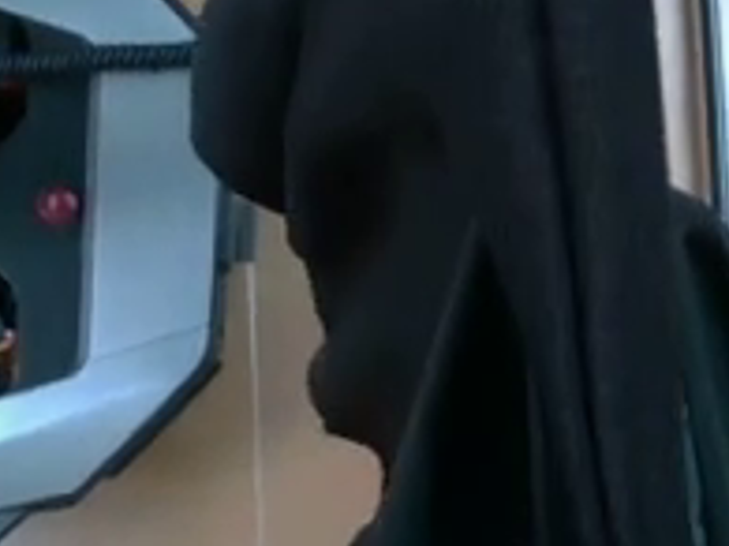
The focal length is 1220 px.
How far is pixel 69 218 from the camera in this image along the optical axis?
3.164 ft

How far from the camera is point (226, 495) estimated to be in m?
1.149

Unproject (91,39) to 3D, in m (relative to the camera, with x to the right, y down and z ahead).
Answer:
(-0.209, -0.184, 0.976)

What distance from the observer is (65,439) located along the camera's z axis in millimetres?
974

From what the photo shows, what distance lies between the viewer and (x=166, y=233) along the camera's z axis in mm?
968

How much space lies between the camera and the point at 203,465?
115.1 centimetres

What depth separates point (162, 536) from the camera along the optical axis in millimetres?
1151

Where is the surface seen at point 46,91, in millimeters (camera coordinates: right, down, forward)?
(-242, -142, 972)

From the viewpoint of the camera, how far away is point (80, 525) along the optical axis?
1.156m

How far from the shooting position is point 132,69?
3.194 feet

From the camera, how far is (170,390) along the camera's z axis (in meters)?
0.966
